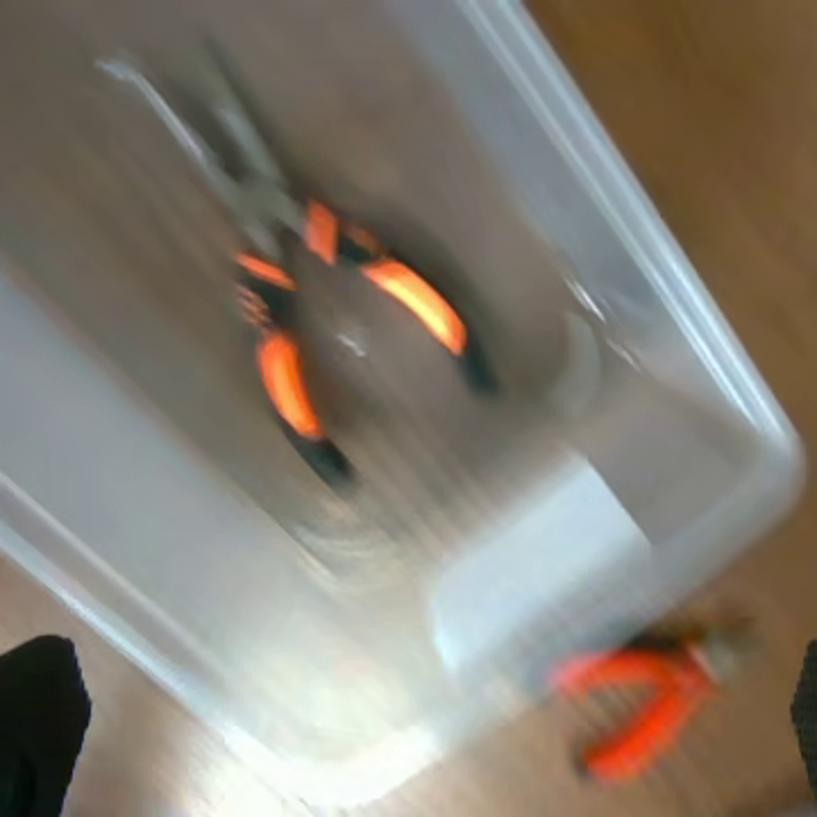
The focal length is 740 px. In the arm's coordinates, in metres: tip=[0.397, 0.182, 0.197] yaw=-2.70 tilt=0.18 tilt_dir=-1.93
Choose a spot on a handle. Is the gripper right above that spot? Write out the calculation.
Handle: at (264, 287)
Spot straight below the gripper: (370, 339)
Error right in the picture ≈ -0.040 m
Error up in the picture ≈ 0.021 m
Picture right, in the arm's axes = (cos(yaw), sin(yaw)) = (cos(-2.70), sin(-2.70)) = (-0.904, -0.427)
Picture up, in the arm's axes = (-sin(yaw), cos(yaw)) = (0.427, -0.904)
Move = error right * picture right + error up * picture up = -0.040 * (-0.904, -0.427) + 0.021 * (0.427, -0.904) = (0.045, -0.002) m
Goal = tip + move = (0.397, 0.182) + (0.045, -0.002) = (0.442, 0.180) m
Length of the move = sqrt(0.045^2 + (-0.002)^2) = 0.045 m
Lined up (within 0.02 m)? 0.045 >= 0.02, so no
